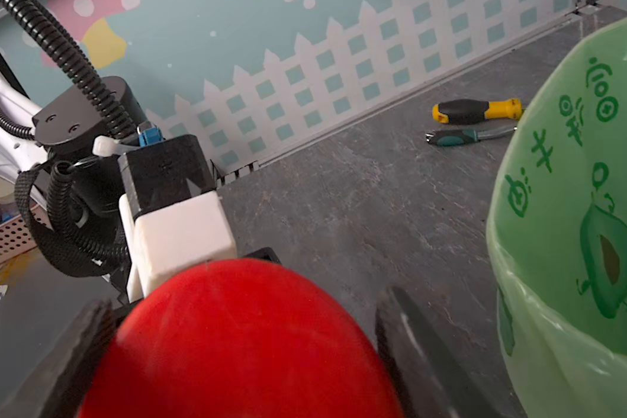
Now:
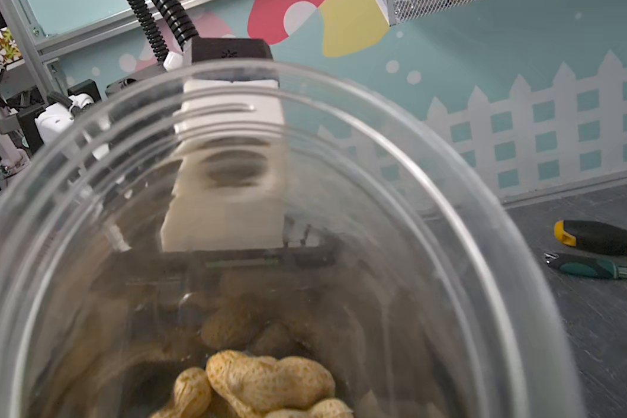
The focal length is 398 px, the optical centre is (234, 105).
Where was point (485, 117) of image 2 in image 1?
[375, 27]
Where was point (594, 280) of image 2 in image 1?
[461, 147]
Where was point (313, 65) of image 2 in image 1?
[216, 7]
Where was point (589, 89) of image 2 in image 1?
out of view
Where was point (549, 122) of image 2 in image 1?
[427, 21]
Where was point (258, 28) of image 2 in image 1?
out of view
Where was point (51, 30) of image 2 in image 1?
out of view
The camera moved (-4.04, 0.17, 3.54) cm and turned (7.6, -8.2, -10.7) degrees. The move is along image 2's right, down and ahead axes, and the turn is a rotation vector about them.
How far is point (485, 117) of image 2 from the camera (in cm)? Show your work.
In image 1: (375, 27)
Lens distortion: small
With the camera's turn undone = (375, 27) rotated by (-7.6, 8.2, 10.7) degrees = (448, 111)
Shift in x = 448 - 485 = -37 px
Pixels from centre = 448 - 234 = 214 px
Depth = (focal length * move right - pixels from centre * move ahead) / shift = (398 * (-4.04) - 214 * 3.54) / (-37) = (-1607.92 - 757.56) / (-37) = -2365.48 / (-37) = 63.9 cm
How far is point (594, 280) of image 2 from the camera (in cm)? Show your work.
In image 1: (461, 147)
Lens distortion: small, but non-square pixels can throw off triangulation
Depth by eye ≈ 45.0 cm
